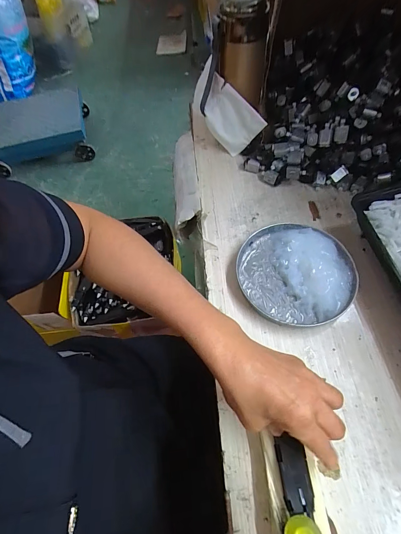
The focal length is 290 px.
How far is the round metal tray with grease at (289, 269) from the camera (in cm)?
36.8
